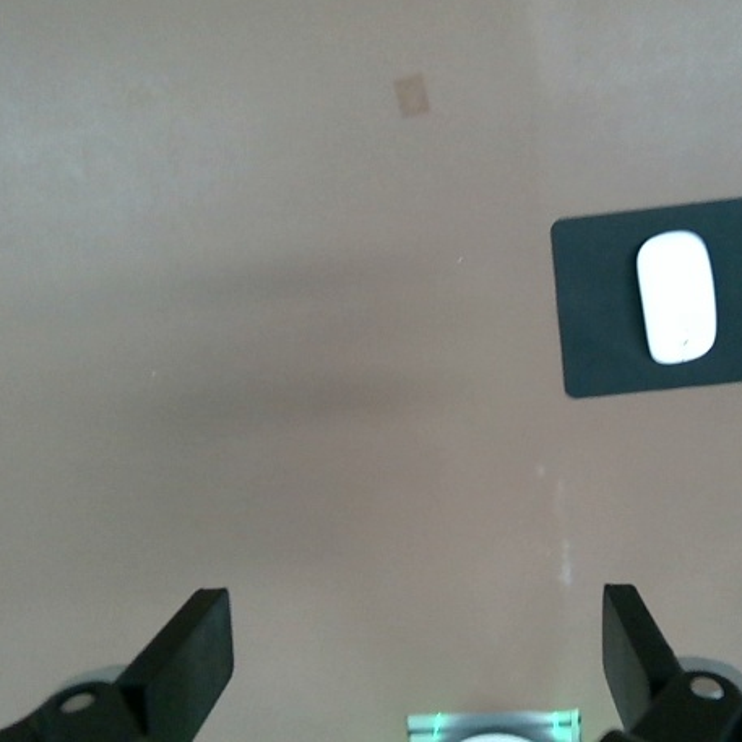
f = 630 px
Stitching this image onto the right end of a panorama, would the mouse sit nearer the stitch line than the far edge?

no

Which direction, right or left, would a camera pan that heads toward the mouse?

right

